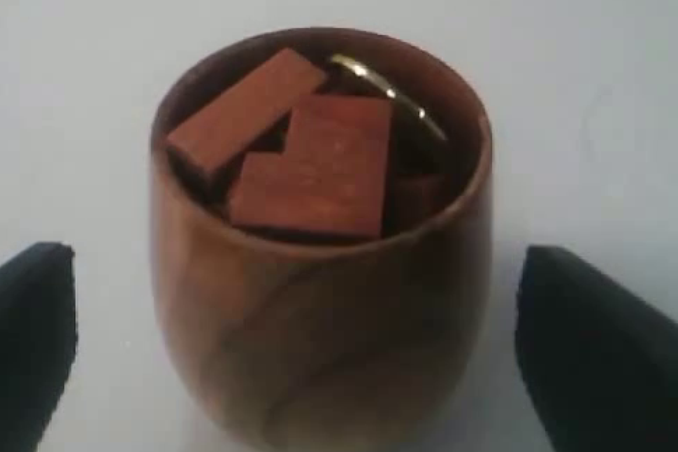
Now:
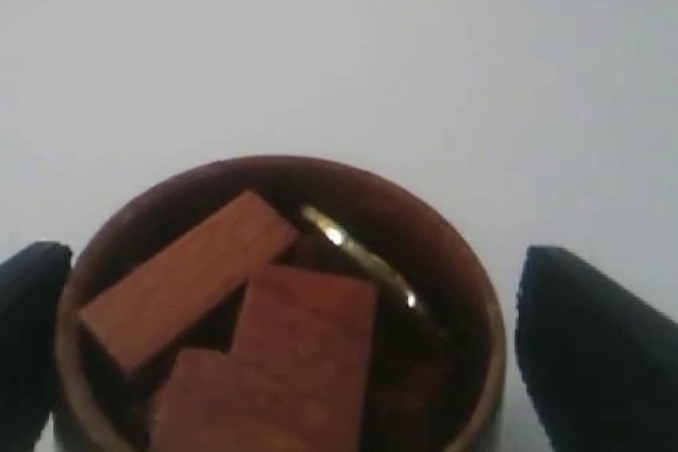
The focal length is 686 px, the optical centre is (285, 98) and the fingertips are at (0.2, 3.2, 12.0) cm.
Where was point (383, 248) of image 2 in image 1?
[395, 80]
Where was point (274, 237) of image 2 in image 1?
[309, 77]
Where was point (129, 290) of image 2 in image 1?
[202, 120]
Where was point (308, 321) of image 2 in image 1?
[340, 129]
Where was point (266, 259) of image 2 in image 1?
[304, 92]
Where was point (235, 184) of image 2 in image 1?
[277, 43]
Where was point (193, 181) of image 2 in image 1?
[240, 49]
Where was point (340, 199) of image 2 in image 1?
[363, 49]
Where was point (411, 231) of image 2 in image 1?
[418, 74]
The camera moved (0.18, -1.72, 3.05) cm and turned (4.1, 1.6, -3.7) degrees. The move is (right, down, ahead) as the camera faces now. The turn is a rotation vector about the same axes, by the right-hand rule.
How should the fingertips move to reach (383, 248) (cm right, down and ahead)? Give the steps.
In image 1: (395, 80)
Lens distortion: small
Without the rotation = (395, 80) rotated by (-4.1, -1.6, 3.7) degrees = (375, 136)
Disparity in y = 136 - 248 = -112 px
Pixels from centre = 136 - 98 = 38 px
Depth = (focal length × move down - pixels from centre × move ahead) / disparity = (686 × (-1.72) - 38 × 3.05) / (-112) = (-1179.92 - 115.9) / (-112) = -1295.82 / (-112) = 11.6 cm
Right of the camera = (x - centre x) × depth / focal length = (383 - 285) × 11.6 / 686 = 1.7 cm
Down from the camera = (y - centre y) × depth / focal length = (248 - 98) × 11.6 / 686 = 2.5 cm
Offset = (right, down, depth) - fingertips = (1.7, 2.5, 11.6) - (0.2, 3.2, 12.0) = (1.5, -0.7, -0.4) cm
Would closing now pinch that exact spot? yes
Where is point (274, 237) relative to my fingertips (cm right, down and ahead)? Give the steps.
In image 1: (309, 77)
Lens distortion: small
Without the rotation = (309, 77) rotated by (-4.1, -1.6, 3.7) degrees = (290, 127)
Disparity in y = 127 - 237 = -110 px
Pixels from centre = 127 - 98 = 29 px
Depth = (focal length × move down - pixels from centre × move ahead) / disparity = (686 × (-1.72) - 29 × 3.05) / (-110) = (-1179.92 - 88.45) / (-110) = -1268.37 / (-110) = 11.5 cm
Right of the camera = (x - centre x) × depth / focal length = (274 - 285) × 11.5 / 686 = -0.2 cm
Down from the camera = (y - centre y) × depth / focal length = (237 - 98) × 11.5 / 686 = 2.3 cm
Offset = (right, down, depth) - fingertips = (-0.2, 2.3, 11.5) - (0.2, 3.2, 12.0) = (-0.4, -0.9, -0.5) cm
Would closing now pinch that exact spot? yes
